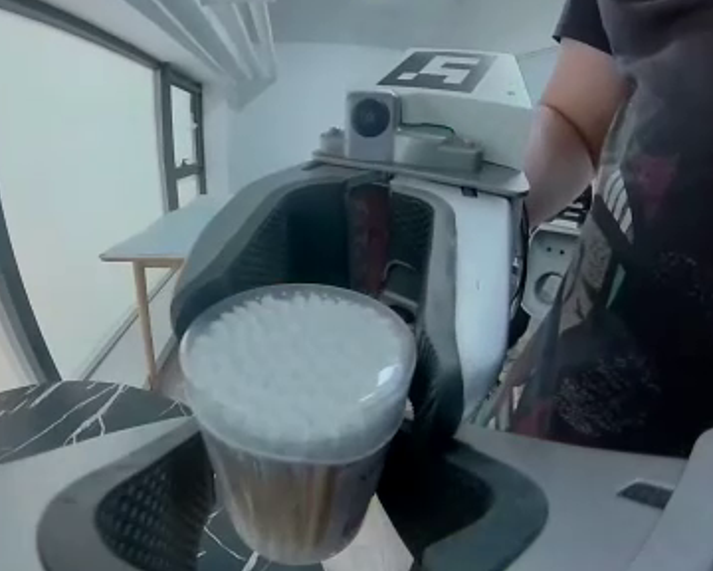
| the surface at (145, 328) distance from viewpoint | 43.5 inches |
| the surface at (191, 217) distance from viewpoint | 56.6 inches |
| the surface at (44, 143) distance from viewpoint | 28.7 inches |
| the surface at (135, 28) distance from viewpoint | 37.3 inches |
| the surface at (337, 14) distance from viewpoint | 122.4 inches |
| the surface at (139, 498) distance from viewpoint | 2.2 inches |
